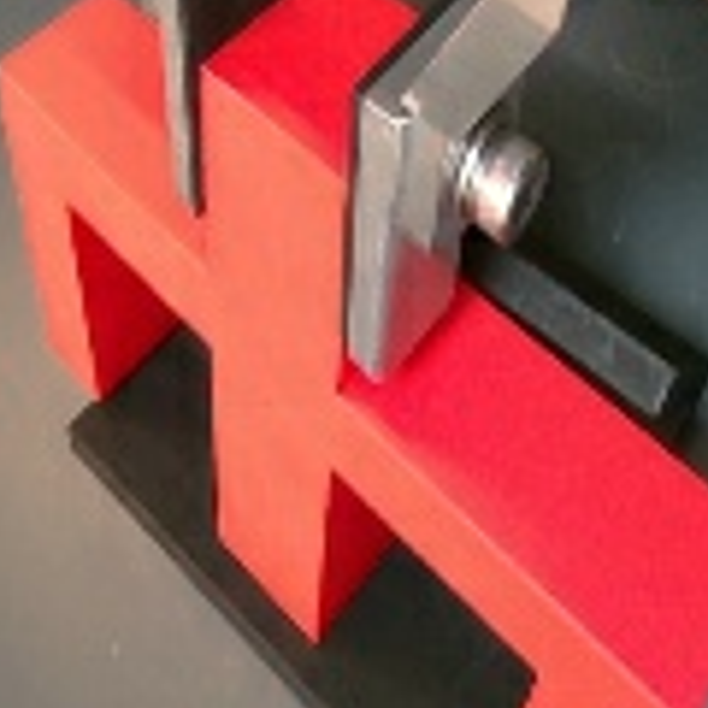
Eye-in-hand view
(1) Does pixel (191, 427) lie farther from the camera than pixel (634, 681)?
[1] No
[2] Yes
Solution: [2] Yes
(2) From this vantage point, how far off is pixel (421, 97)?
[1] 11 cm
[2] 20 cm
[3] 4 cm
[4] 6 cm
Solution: [1] 11 cm
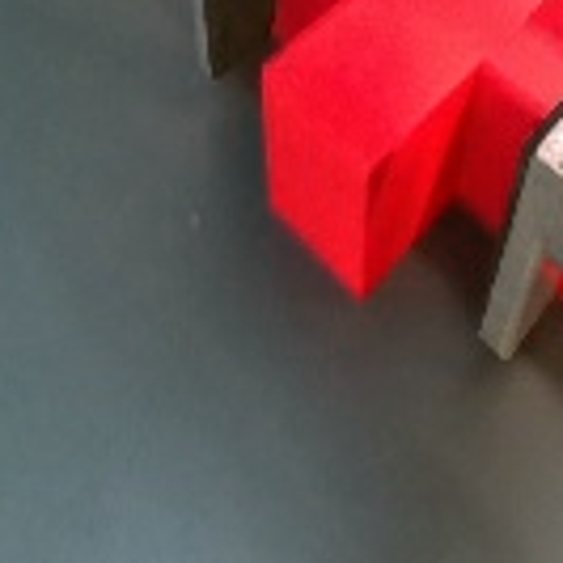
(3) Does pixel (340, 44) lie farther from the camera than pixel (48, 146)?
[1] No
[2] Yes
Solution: [1] No
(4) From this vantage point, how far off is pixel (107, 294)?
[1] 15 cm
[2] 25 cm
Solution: [1] 15 cm
